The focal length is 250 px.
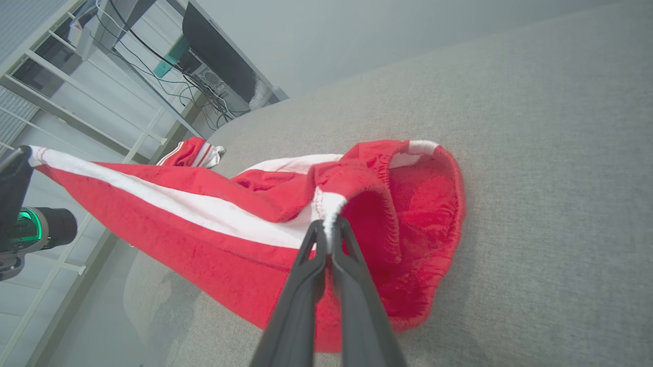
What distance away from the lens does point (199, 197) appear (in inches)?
6.94

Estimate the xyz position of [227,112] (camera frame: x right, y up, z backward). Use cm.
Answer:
(-51.7, 36.6, -132.7)

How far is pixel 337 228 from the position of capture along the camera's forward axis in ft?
0.302

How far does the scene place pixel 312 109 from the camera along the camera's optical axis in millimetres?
398

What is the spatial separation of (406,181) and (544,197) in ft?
0.297

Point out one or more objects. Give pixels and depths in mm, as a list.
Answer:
- garment (214, 213): 167 mm

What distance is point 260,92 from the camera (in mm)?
1327

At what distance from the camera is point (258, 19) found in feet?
2.166

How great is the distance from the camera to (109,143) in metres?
1.715

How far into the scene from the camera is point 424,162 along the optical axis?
21.1 centimetres

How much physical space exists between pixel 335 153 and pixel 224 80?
3.864 ft

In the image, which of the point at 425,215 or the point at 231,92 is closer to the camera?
the point at 425,215

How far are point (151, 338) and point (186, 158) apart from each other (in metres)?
0.286

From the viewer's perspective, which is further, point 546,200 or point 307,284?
point 546,200

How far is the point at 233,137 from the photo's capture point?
517 mm

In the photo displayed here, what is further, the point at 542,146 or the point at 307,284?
the point at 542,146

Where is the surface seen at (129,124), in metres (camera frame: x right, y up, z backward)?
(-1.406, 0.413, -1.773)

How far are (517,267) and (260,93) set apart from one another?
1361 millimetres
